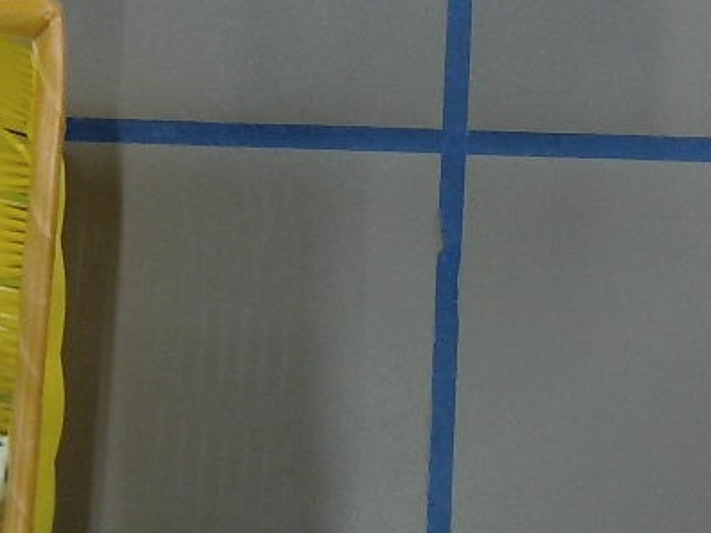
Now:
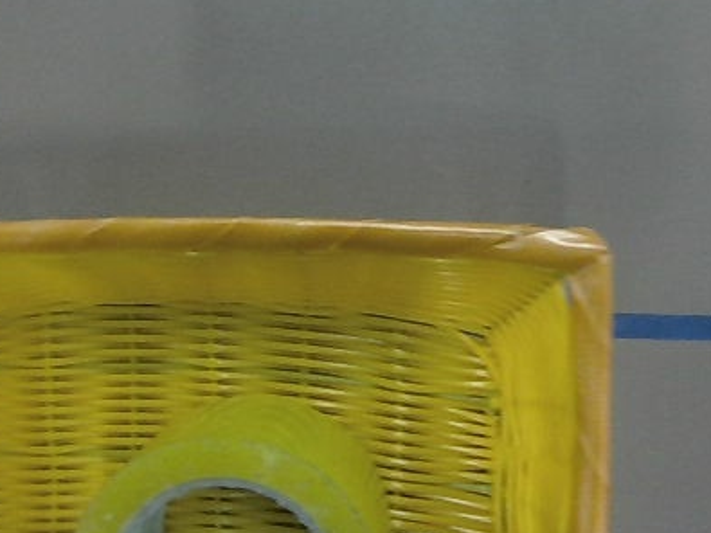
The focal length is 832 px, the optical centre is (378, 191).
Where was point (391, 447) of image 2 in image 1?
out of view
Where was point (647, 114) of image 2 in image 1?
out of view
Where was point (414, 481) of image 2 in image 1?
out of view
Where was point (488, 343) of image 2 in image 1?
[33, 141]
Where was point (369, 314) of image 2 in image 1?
out of view
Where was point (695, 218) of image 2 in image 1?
[244, 32]
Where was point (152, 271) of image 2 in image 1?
out of view
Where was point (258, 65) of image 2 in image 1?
out of view
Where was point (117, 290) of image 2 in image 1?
out of view
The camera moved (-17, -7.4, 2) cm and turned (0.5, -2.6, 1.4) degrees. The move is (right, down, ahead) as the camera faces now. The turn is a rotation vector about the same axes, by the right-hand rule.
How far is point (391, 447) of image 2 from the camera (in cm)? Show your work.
Same point in image 1: out of view, so can't triangulate
Depth ≈ 33.3 cm
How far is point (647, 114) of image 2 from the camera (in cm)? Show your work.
Same point in image 1: out of view, so can't triangulate
Depth ≈ 33.8 cm
